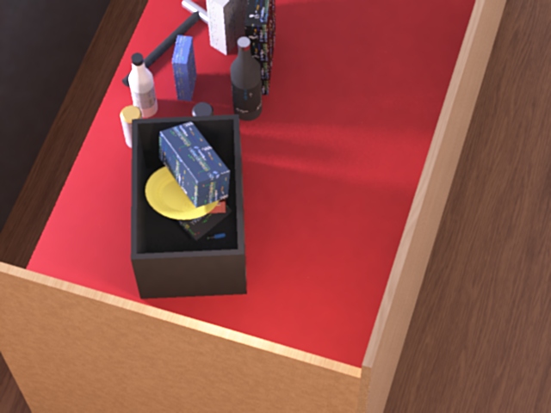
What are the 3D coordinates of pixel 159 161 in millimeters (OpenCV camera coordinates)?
(-295, -115, 3378)

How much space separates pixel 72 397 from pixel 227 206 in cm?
66.7

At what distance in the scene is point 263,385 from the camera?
2.901m

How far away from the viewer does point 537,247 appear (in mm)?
3987

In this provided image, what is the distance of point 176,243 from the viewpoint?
10.828 ft

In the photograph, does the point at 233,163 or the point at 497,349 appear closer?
the point at 233,163

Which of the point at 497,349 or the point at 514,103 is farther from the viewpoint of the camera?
the point at 514,103

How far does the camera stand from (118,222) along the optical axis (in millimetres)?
3335

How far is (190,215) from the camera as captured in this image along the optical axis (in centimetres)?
312.6

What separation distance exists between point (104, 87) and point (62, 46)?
0.757 feet

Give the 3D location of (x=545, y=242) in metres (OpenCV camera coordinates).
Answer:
(0.813, 0.108, 3.995)

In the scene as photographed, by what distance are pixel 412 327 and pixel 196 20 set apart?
42.87 inches

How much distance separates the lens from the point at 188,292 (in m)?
3.214

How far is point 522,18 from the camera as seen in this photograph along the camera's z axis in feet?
14.402

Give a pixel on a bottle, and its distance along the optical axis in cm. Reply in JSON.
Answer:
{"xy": [142, 87], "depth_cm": 335.9}

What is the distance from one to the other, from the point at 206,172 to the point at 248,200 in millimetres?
290

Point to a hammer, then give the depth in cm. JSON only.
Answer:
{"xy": [172, 37], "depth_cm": 357.3}

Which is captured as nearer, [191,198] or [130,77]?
[191,198]

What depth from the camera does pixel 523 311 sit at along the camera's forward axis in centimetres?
388.7
